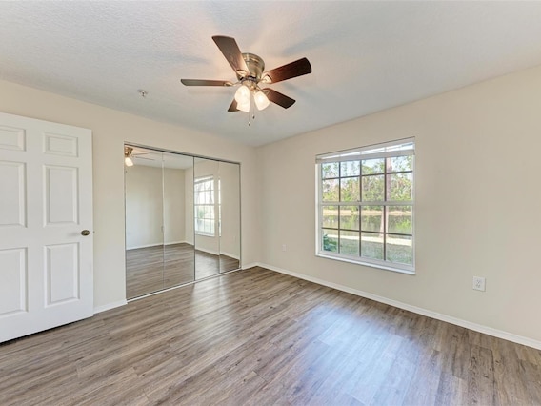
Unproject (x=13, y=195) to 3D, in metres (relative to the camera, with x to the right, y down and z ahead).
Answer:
(-2.40, -0.06, 2.08)

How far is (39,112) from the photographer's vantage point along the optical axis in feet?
7.47

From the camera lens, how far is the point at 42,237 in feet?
7.28

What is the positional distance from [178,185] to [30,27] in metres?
2.16

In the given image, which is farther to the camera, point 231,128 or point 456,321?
point 231,128

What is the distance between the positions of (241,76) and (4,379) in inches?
112

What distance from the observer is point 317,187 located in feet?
11.6

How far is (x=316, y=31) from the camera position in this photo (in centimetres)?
148

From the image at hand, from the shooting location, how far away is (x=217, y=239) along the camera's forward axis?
391 centimetres

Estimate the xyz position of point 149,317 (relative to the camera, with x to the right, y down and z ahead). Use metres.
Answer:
(-1.35, 1.28, 2.45)

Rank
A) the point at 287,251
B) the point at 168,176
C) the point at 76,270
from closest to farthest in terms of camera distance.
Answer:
1. the point at 76,270
2. the point at 168,176
3. the point at 287,251

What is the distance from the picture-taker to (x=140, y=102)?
252cm

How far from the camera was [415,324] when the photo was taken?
223cm

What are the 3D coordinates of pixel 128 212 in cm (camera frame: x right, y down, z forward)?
(-186, 12, 289)

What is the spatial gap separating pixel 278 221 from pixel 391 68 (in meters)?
2.84

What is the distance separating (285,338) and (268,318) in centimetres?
39

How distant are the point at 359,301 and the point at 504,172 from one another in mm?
2019

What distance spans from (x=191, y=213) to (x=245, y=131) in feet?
5.21

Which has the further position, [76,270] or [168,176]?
[168,176]

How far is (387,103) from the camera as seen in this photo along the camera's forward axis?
99.1 inches

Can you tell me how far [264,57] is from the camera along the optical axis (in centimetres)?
173

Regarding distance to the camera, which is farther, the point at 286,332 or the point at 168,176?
the point at 168,176

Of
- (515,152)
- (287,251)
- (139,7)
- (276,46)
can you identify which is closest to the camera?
(139,7)
